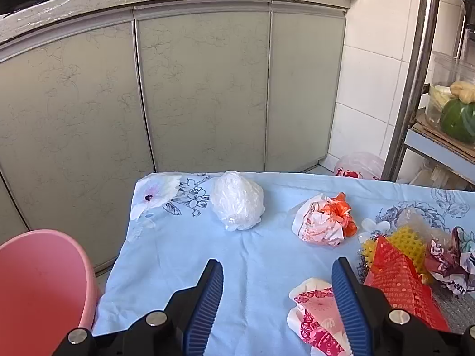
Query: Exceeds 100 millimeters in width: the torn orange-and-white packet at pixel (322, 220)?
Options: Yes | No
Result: No
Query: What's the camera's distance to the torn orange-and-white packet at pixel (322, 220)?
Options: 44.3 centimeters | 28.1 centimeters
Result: 28.1 centimeters
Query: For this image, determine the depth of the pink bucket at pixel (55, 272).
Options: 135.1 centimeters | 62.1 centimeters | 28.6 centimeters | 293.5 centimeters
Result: 28.6 centimeters
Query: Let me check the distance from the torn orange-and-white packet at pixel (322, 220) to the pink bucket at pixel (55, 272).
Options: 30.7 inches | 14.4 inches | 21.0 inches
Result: 14.4 inches
